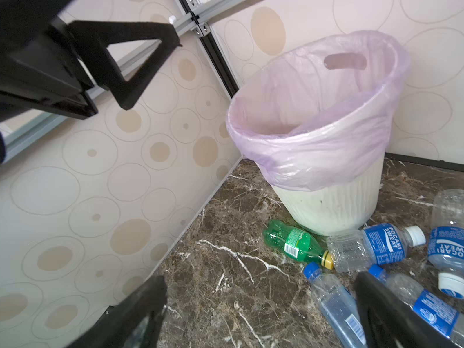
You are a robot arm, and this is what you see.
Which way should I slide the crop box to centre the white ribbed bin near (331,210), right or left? Right
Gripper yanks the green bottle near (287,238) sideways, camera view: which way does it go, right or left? Left
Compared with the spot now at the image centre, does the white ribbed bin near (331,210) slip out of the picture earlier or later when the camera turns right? Later
